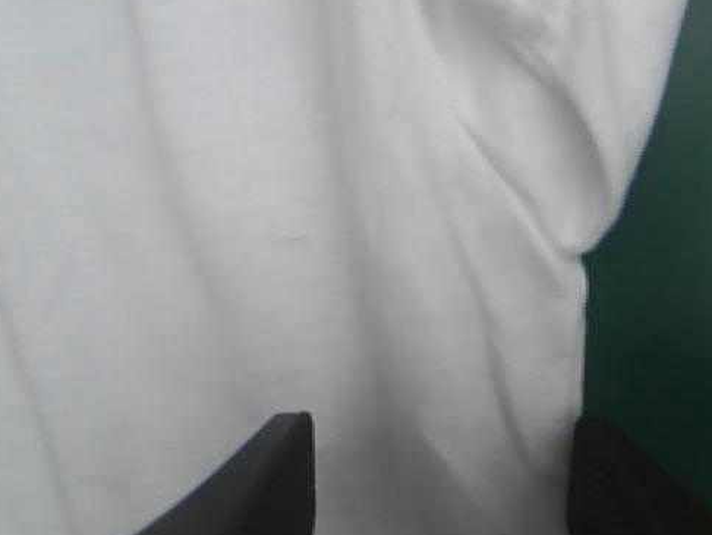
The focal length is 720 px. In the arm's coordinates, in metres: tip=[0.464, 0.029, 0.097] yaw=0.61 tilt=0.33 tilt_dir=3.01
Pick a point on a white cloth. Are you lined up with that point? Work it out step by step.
White cloth: at (270, 185)
Going straight down, the gripper lands at: (456, 443)
Gap right in the image ≈ -0.037 m
Gap up in the image ≈ 0.047 m
Image right, in the arm's axes = (cos(yaw), sin(yaw)) = (cos(0.61), sin(0.61)) = (0.820, 0.573)
Image up, in the arm's axes = (-sin(yaw), cos(yaw)) = (-0.573, 0.820)
Move = gap right × image right + gap up × image up = -0.037 × (0.820, 0.573) + 0.047 × (-0.573, 0.820) = (-0.057, 0.017) m
Target = tip + move = (0.464, 0.029) + (-0.057, 0.017) = (0.407, 0.046) m
Distance to move = √((-0.057)² + 0.017²) = 0.059 m
Lined up (within 0.02 m)? 0.059 ≥ 0.02, so no
